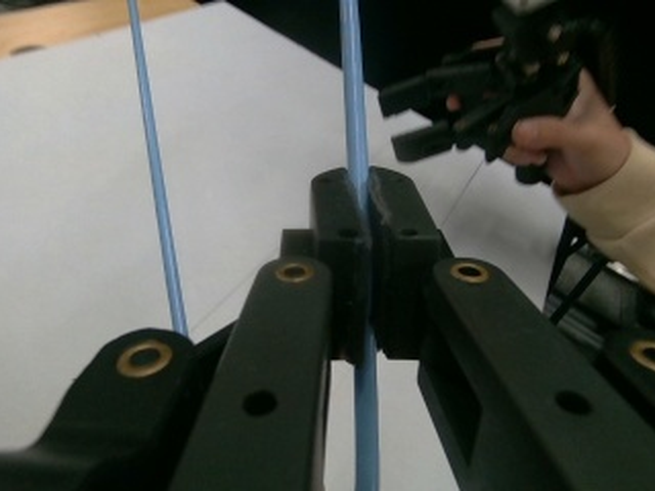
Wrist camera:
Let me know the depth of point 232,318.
I'd say 284 millimeters.

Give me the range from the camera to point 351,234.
Estimated at 89 millimeters.

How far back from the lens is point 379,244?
It's 91 millimeters away.

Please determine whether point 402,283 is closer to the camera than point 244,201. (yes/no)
yes

